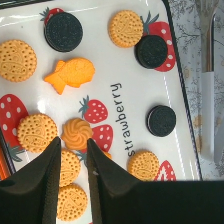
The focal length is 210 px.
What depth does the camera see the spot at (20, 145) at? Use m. 0.243 meters
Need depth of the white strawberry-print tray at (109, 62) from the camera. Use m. 0.292 meters
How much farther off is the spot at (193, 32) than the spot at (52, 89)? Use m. 0.097 meters
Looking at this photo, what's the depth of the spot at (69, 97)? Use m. 0.270 meters
